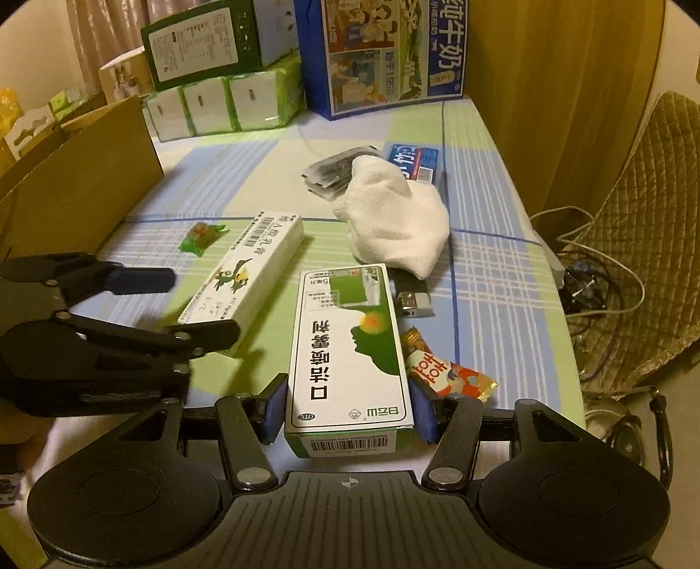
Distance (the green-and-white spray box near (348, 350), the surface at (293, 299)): 10.7 centimetres
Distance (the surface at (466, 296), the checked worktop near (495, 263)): 4.9 centimetres
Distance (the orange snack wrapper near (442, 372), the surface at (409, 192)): 14.4 centimetres
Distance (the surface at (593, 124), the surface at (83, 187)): 93.2 centimetres
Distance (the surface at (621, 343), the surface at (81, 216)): 91.0 centimetres
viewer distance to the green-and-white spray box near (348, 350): 14.2 centimetres
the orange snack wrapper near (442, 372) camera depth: 17.1 centimetres
